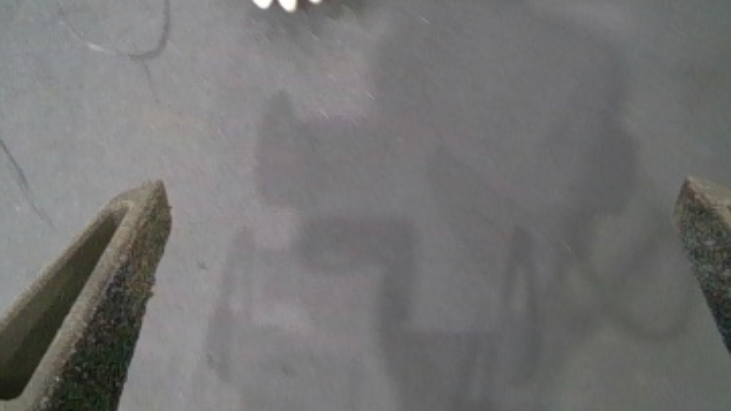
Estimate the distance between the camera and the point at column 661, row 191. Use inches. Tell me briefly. 9.0 inches, roughly.
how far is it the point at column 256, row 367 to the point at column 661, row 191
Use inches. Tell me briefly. Looks like 6.8 inches.
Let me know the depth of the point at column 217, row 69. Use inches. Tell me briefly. Approximately 9.0 inches.
